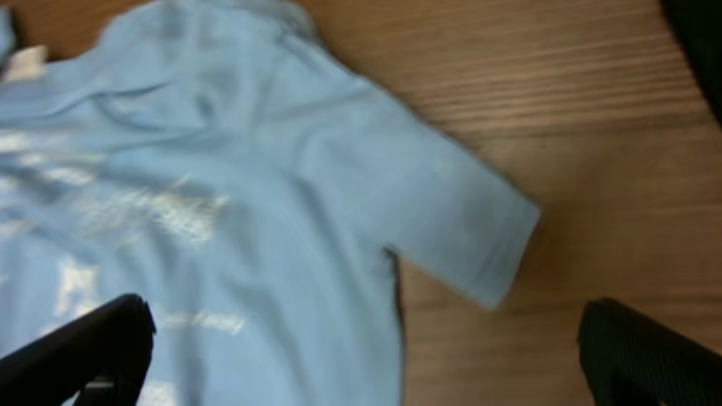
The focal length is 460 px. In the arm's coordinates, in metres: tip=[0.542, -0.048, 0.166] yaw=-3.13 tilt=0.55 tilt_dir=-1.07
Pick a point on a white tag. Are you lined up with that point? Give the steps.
White tag: pixel (26, 69)
Going straight down, the gripper lands at: (442, 240)
Offset right in the image ~ -0.295 m
Offset up in the image ~ 0.105 m
Image right, in the arm's axes = (cos(yaw), sin(yaw)) = (cos(-3.13), sin(-3.13)) = (-1.000, -0.012)
Image up, in the arm's axes = (-sin(yaw), cos(yaw)) = (0.012, -1.000)
Move = offset right * image right + offset up * image up = -0.295 * (-1.000, -0.012) + 0.105 * (0.012, -1.000) = (0.296, -0.101) m
Goal = tip + move = (0.542, -0.048) + (0.296, -0.101) = (0.838, -0.149) m
Distance to move = sqrt(0.296**2 + (-0.101)**2) = 0.313 m
Lined up (within 0.02 m)? 0.313 >= 0.02, so no
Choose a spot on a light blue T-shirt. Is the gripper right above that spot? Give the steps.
Light blue T-shirt: pixel (198, 174)
Going straight down, the gripper lands at: (442, 240)
Offset right in the image ~ -0.161 m
Offset up in the image ~ 0.032 m
Image right, in the arm's axes = (cos(yaw), sin(yaw)) = (cos(-3.13), sin(-3.13)) = (-1.000, -0.012)
Image up, in the arm's axes = (-sin(yaw), cos(yaw)) = (0.012, -1.000)
Move = offset right * image right + offset up * image up = -0.161 * (-1.000, -0.012) + 0.032 * (0.012, -1.000) = (0.161, -0.030) m
Goal = tip + move = (0.542, -0.048) + (0.161, -0.030) = (0.703, -0.078) m
Distance to move = sqrt(0.161**2 + (-0.030)**2) = 0.164 m
Lined up (within 0.02 m)? 0.164 >= 0.02, so no
